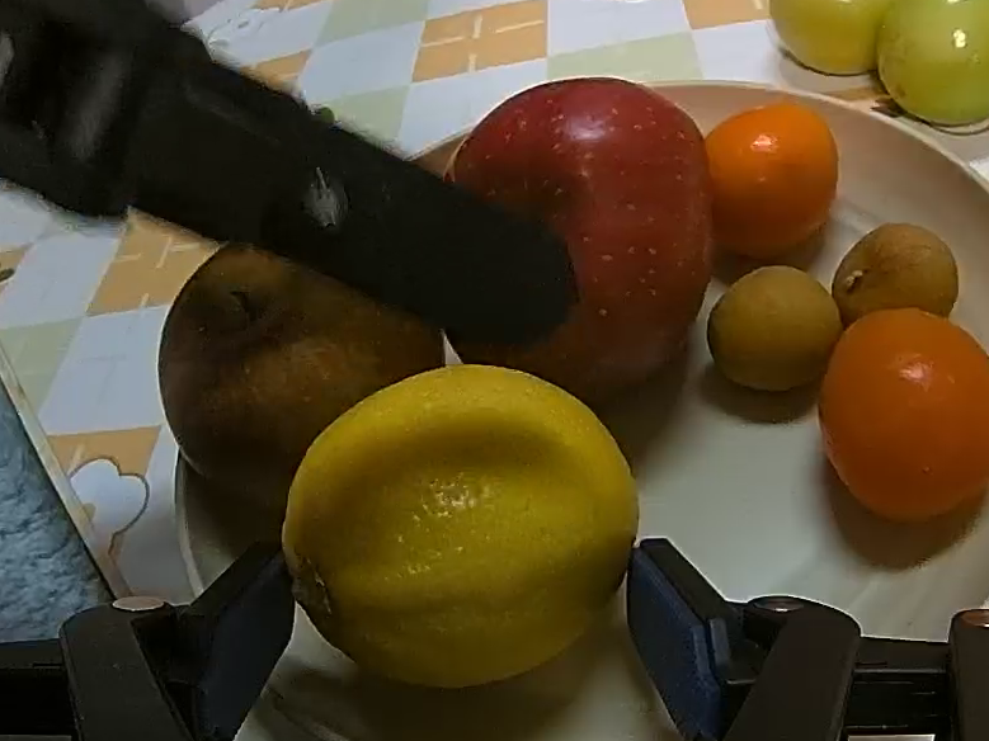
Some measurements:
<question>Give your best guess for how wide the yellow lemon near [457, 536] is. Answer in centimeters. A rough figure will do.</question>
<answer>Looks like 5 centimeters.</answer>
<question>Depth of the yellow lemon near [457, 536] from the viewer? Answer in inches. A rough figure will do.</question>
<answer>It's 5 inches away.</answer>
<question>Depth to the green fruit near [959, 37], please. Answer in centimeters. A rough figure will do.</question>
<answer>It's about 23 centimeters away.</answer>
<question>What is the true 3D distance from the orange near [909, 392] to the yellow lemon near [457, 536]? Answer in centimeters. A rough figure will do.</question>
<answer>Close to 9 centimeters.</answer>
